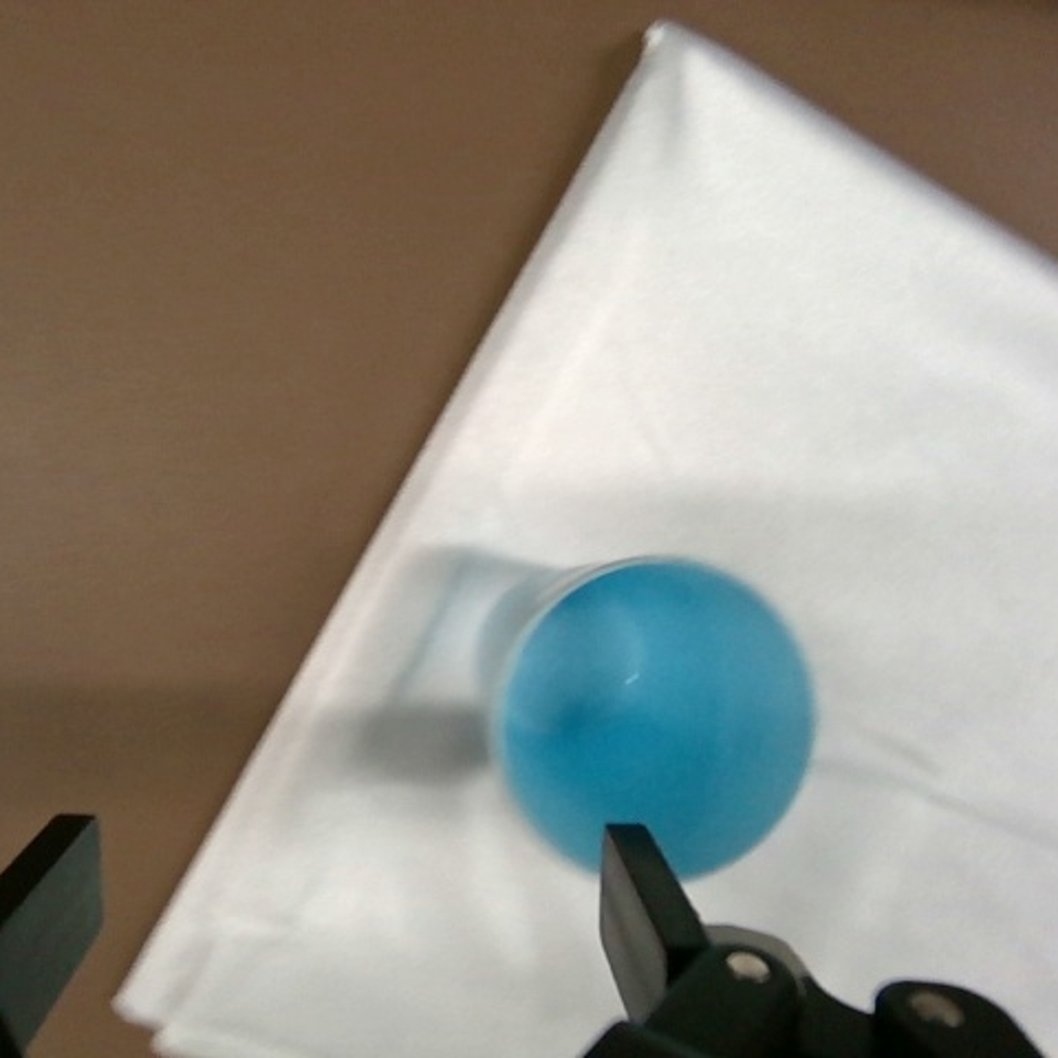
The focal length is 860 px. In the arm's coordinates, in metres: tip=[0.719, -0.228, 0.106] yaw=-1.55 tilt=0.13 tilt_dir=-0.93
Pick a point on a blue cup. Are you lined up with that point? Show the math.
Blue cup: at (657, 710)
Spot straight below the gripper: (339, 728)
Error right in the picture ≈ 0.099 m
Error up in the picture ≈ 0.005 m
Picture right, in the arm's axes = (cos(yaw), sin(yaw)) = (cos(-1.55), sin(-1.55)) = (0.021, -1.000)
Picture up, in the arm's axes = (-sin(yaw), cos(yaw)) = (1.000, 0.021)
Move = error right × picture right + error up × picture up = 0.099 × (0.021, -1.000) + 0.005 × (1.000, 0.021) = (0.007, -0.099) m
Goal = tip + move = (0.719, -0.228) + (0.007, -0.099) = (0.726, -0.327) m
Distance to move = √(0.007² + (-0.099)²) = 0.099 m
Lined up (within 0.02 m)? 0.099 ≥ 0.02, so no
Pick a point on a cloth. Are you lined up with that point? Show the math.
Cloth: at (843, 400)
Spot straight below the gripper: (339, 728)
Error right in the picture ≈ 0.171 m
Error up in the picture ≈ 0.103 m
Picture right, in the arm's axes = (cos(yaw), sin(yaw)) = (cos(-1.55), sin(-1.55)) = (0.021, -1.000)
Picture up, in the arm's axes = (-sin(yaw), cos(yaw)) = (1.000, 0.021)
Move = error right × picture right + error up × picture up = 0.171 × (0.021, -1.000) + 0.103 × (1.000, 0.021) = (0.107, -0.169) m
Goal = tip + move = (0.719, -0.228) + (0.107, -0.169) = (0.826, -0.397) m
Distance to move = √(0.107² + (-0.169)²) = 0.200 m
Lined up (within 0.02 m)? 0.200 ≥ 0.02, so no
